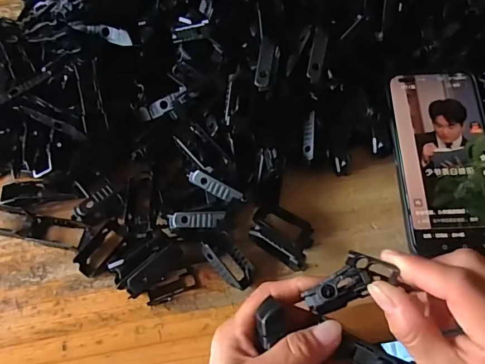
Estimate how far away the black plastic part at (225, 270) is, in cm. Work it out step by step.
Endpoints: (202, 242), (243, 289)
Actual span ≈ 4.8 cm
Span in the image = √((243 - 202)² + (289 - 242)²) = 62 px
Focal length ≈ 420 px
Distance from the camera = focal length × actual span / span in the image = 420 × 4.8 / 62 = 32.5 cm
